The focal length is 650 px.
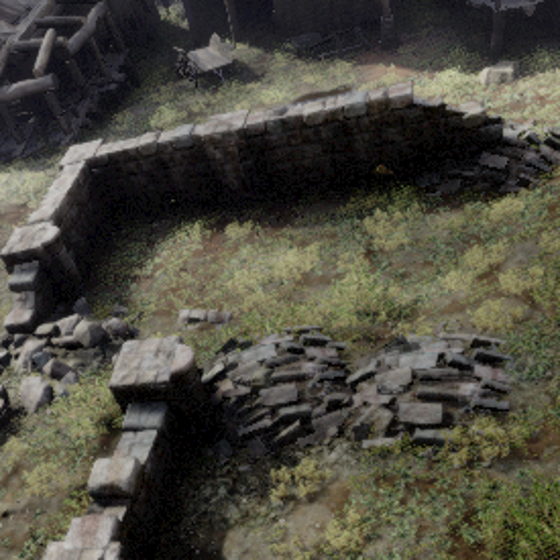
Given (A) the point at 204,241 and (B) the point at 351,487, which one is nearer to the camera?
(B) the point at 351,487

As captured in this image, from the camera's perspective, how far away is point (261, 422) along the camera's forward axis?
12.6 metres

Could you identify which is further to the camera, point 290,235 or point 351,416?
point 290,235

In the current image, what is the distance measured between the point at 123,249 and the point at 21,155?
10727 mm

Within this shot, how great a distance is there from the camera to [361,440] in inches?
468

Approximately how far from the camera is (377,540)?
9.97m

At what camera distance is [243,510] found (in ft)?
37.3

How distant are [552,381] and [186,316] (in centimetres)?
849

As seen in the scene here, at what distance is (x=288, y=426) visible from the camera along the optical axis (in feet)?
41.7

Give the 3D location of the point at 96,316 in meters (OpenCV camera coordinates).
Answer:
(-4.94, 1.02, 17.05)

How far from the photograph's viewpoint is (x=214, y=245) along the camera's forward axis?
765 inches

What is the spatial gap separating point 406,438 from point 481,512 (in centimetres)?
231

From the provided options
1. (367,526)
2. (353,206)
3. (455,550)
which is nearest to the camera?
(455,550)

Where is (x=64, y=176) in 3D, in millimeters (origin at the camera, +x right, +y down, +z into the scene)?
(-6845, -3183, 20480)

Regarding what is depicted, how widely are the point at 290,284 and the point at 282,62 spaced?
1740 cm

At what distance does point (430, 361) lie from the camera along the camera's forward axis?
1272 cm

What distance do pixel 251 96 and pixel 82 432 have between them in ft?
63.5

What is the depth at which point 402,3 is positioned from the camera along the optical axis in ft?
115

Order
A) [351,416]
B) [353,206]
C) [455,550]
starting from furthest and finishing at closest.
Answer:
1. [353,206]
2. [351,416]
3. [455,550]

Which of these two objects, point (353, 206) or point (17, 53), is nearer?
point (353, 206)

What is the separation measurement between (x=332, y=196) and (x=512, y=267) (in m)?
6.60

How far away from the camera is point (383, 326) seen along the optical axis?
15.0 meters

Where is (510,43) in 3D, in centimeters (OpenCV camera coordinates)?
(870, -888, 2791)
